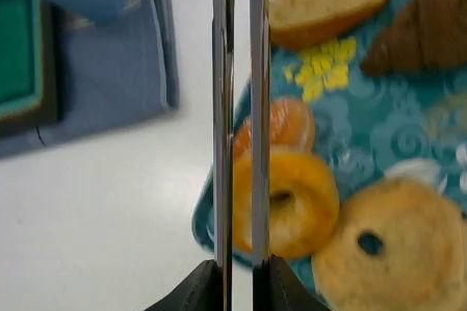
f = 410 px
Input: If the brown croissant at [453, 18] were pushed to the left in the image, would it end up nearer the photo's centre?
Output: yes
Input: To group a napkin with the bagel at [403, 262], which side of the photo, left or right, should it be placed on?
Output: right
Input: Cutting the print down the middle and keeping only the left piece, would you still have most of the brown croissant at [453, 18]?
Output: no
